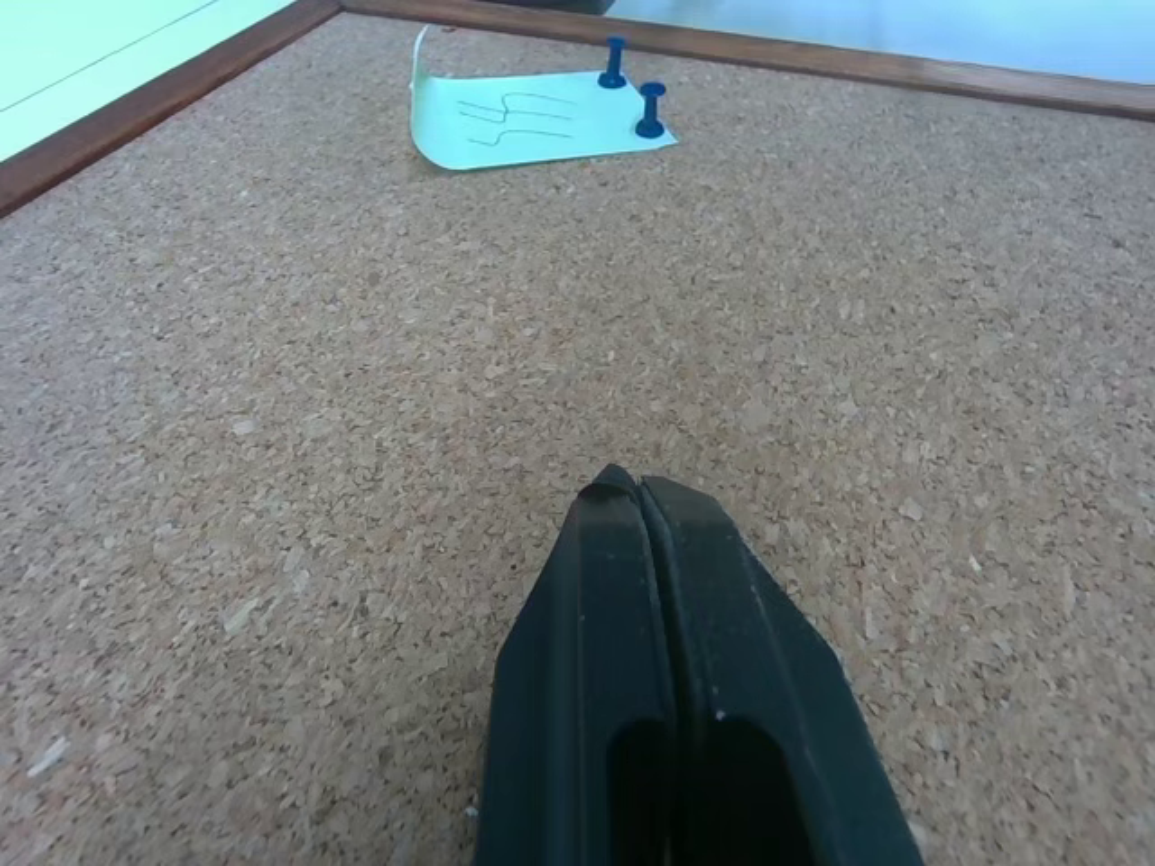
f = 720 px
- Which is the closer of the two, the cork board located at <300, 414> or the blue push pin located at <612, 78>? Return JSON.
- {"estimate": "cork board"}
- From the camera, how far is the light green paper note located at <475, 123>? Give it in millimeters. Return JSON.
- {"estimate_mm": 190}
